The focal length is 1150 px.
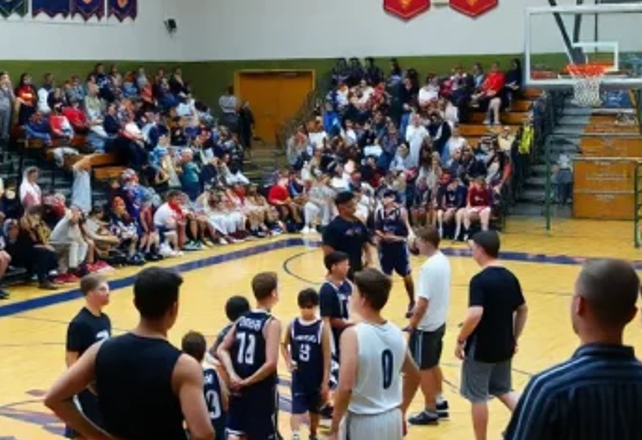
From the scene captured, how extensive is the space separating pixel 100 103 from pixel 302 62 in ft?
20.6

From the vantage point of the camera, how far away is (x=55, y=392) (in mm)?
4440

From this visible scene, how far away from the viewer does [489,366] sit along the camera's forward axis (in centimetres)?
834

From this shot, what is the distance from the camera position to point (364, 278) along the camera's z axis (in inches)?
252

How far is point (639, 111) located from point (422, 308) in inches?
583

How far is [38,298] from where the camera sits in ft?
51.5

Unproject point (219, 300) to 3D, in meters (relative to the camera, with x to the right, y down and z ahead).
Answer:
(-1.37, 1.08, 15.52)

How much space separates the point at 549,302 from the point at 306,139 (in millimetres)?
10816

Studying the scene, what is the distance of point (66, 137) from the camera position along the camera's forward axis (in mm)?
21805

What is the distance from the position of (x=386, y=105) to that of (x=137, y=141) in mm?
6110

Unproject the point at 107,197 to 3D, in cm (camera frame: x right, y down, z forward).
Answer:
(-388, -40, 2062)

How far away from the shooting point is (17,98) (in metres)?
22.0

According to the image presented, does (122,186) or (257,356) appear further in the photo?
(122,186)

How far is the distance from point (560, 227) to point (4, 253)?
1097cm

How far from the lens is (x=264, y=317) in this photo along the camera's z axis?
7480 millimetres

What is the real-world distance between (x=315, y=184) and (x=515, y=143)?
13.5 feet

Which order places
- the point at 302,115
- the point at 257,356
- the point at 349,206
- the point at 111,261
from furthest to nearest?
the point at 302,115, the point at 111,261, the point at 349,206, the point at 257,356

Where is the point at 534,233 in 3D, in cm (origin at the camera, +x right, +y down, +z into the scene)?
(388, 22, 2160)

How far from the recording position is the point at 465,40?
26.8m

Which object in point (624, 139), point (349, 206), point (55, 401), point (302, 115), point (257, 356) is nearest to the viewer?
point (55, 401)

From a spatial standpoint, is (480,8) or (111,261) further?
(480,8)

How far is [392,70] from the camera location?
89.4 feet

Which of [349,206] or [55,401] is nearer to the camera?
[55,401]
